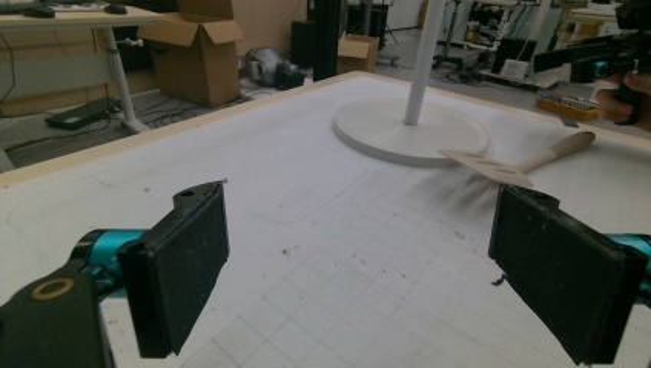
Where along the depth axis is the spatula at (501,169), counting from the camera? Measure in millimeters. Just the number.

319

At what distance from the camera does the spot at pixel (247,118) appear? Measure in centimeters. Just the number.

46.1

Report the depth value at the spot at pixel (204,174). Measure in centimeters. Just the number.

33.5

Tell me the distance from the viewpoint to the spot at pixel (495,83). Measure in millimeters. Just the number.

3132

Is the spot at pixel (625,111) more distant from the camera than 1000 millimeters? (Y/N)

N.

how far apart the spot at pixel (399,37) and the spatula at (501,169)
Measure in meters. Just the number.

4.562

